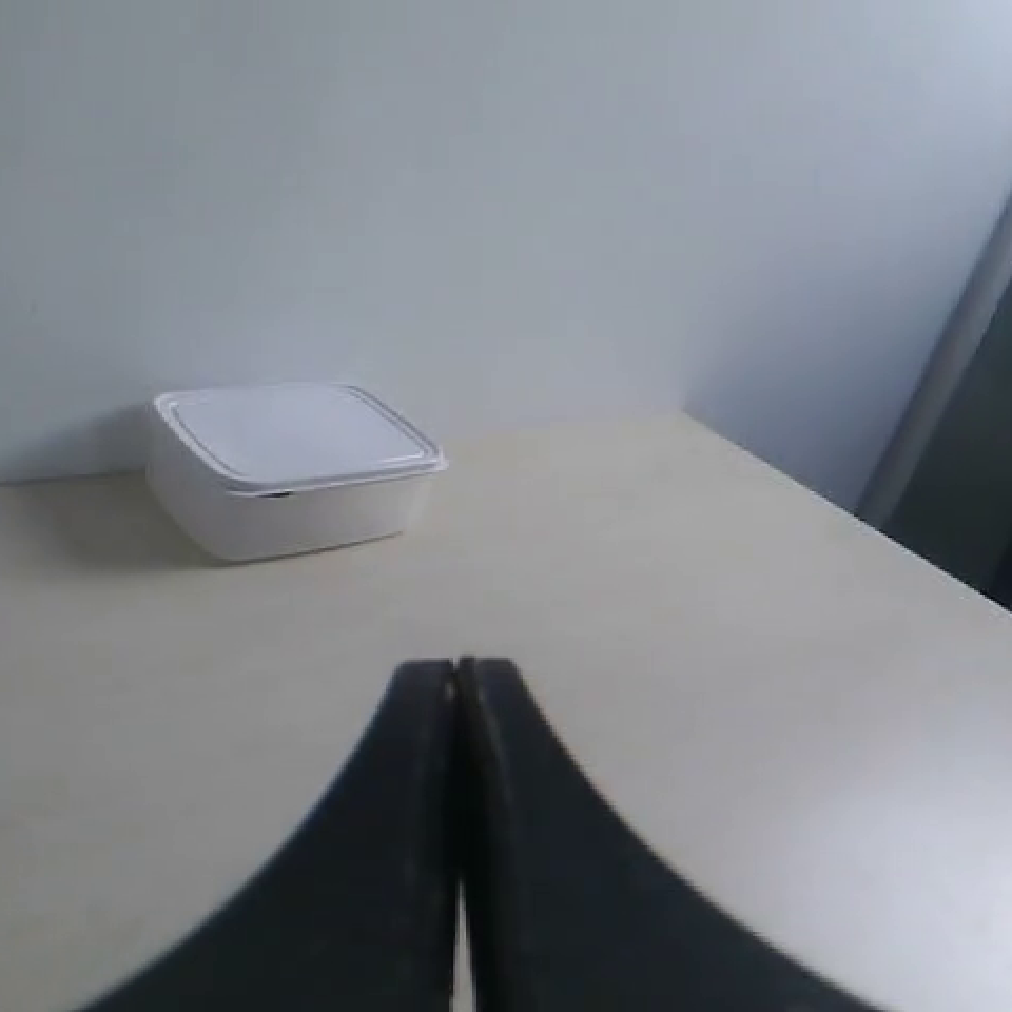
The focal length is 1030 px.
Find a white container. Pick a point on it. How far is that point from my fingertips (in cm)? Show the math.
Where the fingertips would meet: at (459, 736), depth ≈ 12.0 cm
White container: at (287, 469), depth ≈ 66.2 cm
Forward = object depth - fingertip depth = 66.2 - 12.0 = 54.2 cm
Right of the fingertips ≈ -10.2 cm
Down from the fingertips ≈ -2.6 cm
Straight-line distance = √(forward² + right² + down²) = √(54.2² + (-10.2)² + (-2.6)²) = 55.2 cm
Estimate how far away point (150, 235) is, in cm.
65.6
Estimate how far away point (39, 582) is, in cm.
60.4
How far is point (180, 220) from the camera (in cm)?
66.3
